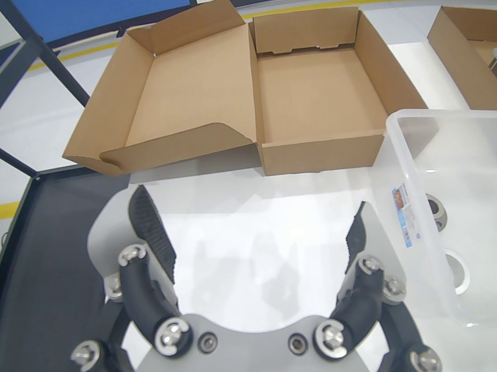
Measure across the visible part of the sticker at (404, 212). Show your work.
Actual size ≈ 5.0 cm
Edge pixels: (398, 187), (412, 239)
Size in pixels = √((412 - 398)² + (239 - 187)²) = 54 px
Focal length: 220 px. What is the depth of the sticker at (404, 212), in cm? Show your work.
Depth = focal length · actual size / size in pixels = 220 · 5.0 / 54 = 20.4 cm
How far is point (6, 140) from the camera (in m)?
0.959
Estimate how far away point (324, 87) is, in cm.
36.3
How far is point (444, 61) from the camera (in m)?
0.355
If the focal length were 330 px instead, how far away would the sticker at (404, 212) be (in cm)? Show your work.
Depth = focal length · actual size / size in pixels = 330 · 5.0 / 54 = 30.6 cm
